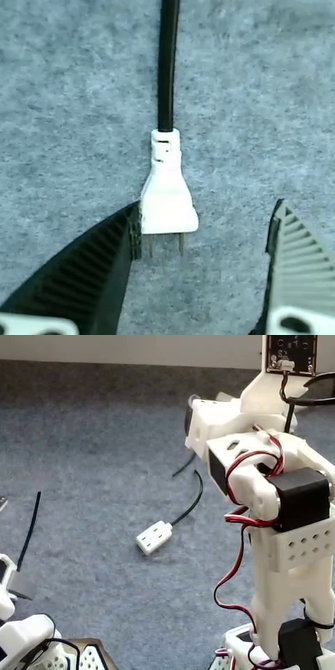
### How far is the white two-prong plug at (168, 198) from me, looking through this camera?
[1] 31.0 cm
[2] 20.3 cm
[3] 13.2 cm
[3] 13.2 cm

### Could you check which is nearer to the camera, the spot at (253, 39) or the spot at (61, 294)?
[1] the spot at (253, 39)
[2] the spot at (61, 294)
[2] the spot at (61, 294)

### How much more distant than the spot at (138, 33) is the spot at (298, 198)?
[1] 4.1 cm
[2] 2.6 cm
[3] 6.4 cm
[1] 4.1 cm

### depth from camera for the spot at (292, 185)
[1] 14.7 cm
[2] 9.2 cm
[1] 14.7 cm

